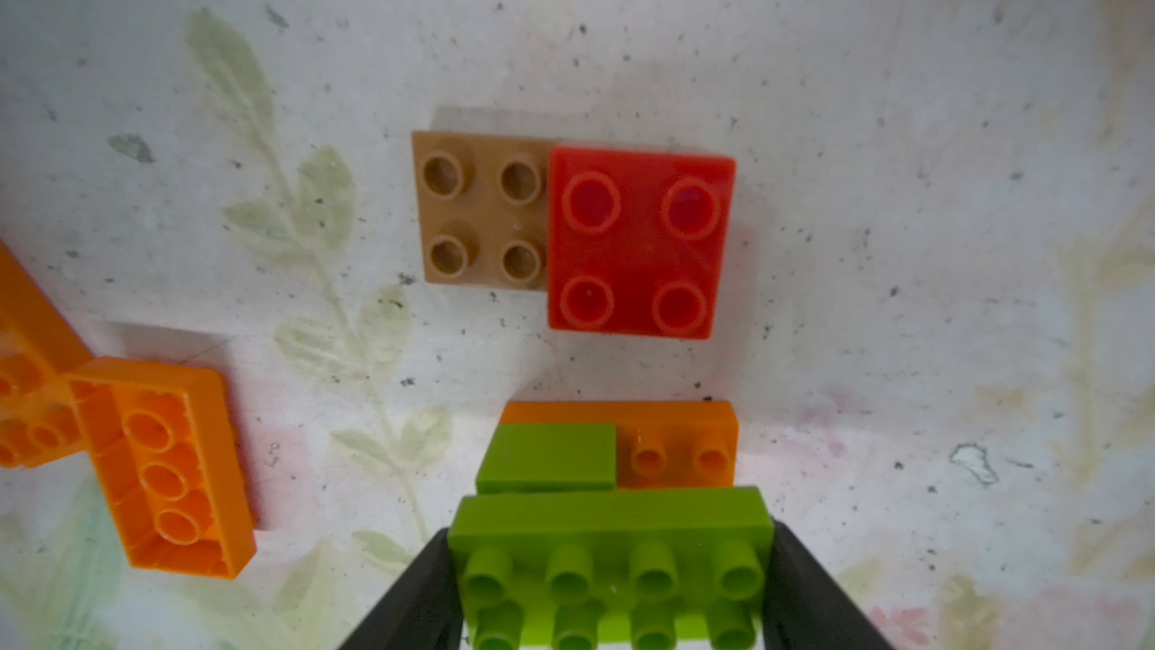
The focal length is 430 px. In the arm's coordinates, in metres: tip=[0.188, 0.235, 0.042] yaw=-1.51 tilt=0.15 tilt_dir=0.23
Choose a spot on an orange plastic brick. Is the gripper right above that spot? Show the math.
Orange plastic brick: at (676, 454)
Spot straight below the gripper: (608, 549)
Gap right in the picture ≈ 0.017 m
Gap up in the picture ≈ 0.007 m
Picture right, in the arm's axes = (cos(yaw), sin(yaw)) = (cos(-1.51), sin(-1.51)) = (0.061, -0.998)
Picture up, in the arm's axes = (-sin(yaw), cos(yaw)) = (0.998, 0.061)
Move = gap right × picture right + gap up × picture up = 0.017 × (0.061, -0.998) + 0.007 × (0.998, 0.061) = (0.008, -0.017) m
Goal = tip + move = (0.188, 0.235) + (0.008, -0.017) = (0.196, 0.218) m
Distance to move = √(0.008² + (-0.017)²) = 0.019 m
Lined up (within 0.02 m)? 0.019 < 0.02, so yes
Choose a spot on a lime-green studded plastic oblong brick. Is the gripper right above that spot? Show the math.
Lime-green studded plastic oblong brick: at (609, 518)
Spot straight below the gripper: (608, 549)
Gap right in the picture ≈ 0.000 m
Gap up in the picture ≈ 0.013 m
Picture right, in the arm's axes = (cos(yaw), sin(yaw)) = (cos(-1.51), sin(-1.51)) = (0.061, -0.998)
Picture up, in the arm's axes = (-sin(yaw), cos(yaw)) = (0.998, 0.061)
Move = gap right × picture right + gap up × picture up = 0.000 × (0.061, -0.998) + 0.013 × (0.998, 0.061) = (0.013, 0.001) m
Goal = tip + move = (0.188, 0.235) + (0.013, 0.001) = (0.201, 0.236) m
Distance to move = √(0.013² + 0.001²) = 0.013 m
Lined up (within 0.02 m)? 0.013 < 0.02, so yes
